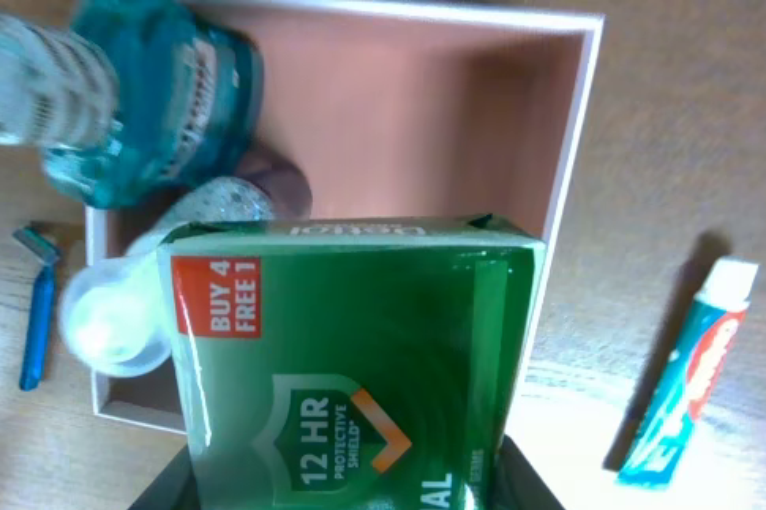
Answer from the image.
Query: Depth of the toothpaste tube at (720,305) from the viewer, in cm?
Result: 26.4 cm from the camera.
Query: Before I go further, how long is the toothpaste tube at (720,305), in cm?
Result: Estimated 14.3 cm.
